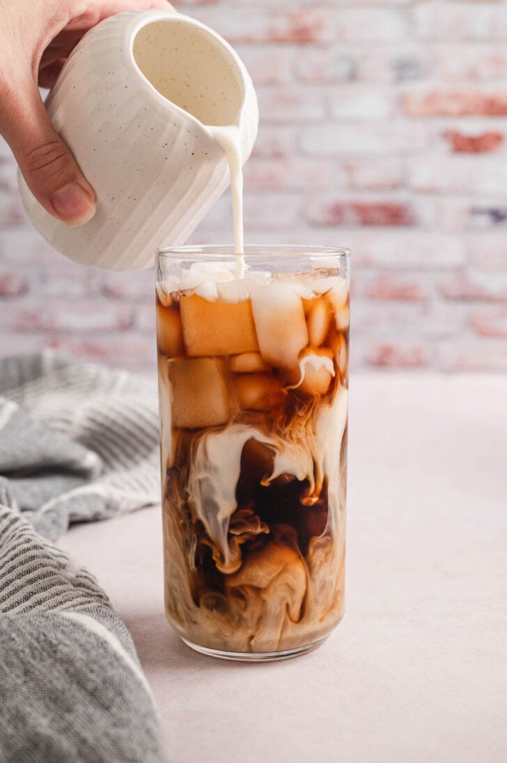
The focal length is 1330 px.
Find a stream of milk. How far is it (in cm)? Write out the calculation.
Position in the image: (235, 185)
Opposite edges: (228, 126), (243, 277)
Apparent size = sqrt((243 - 228)**2 + (277 - 126)**2) = 152 px
Physical size ~ 5.0 cm
Depth = focal length * physical size / apparent size = 1330 * 5.0 / 152 = 43.8 cm
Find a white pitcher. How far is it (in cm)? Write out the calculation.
Position in the image: (145, 133)
Opposite edges: (104, 268), (184, 17)
Apparent size = sqrt((184 - 104)**2 + (268 - 17)**2) = 263 px
Physical size ~ 8.9 cm
Depth = focal length * physical size / apparent size = 1330 * 8.9 / 263 = 45.0 cm
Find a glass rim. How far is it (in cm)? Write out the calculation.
Position in the image: (252, 252)
Opposite edges: (156, 252), (350, 250)
Apparent size = sqrt((350 - 156)**2 + (252 - 250)**2) = 194 px
Physical size ~ 6.5 cm
Depth = focal length * physical size / apparent size = 1330 * 6.5 / 194 = 44.6 cm
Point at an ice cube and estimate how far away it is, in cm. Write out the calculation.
Position in the image: (280, 324)
Opposite edges: (273, 284), (287, 368)
Apparent size = sqrt((287 - 273)**2 + (368 - 284)**2) = 85 px
Physical size ~ 2.8 cm
Depth = focal length * physical size / apparent size = 1330 * 2.8 / 85 = 43.8 cm
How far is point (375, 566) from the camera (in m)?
0.52
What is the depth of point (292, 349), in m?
0.43
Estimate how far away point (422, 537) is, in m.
0.55
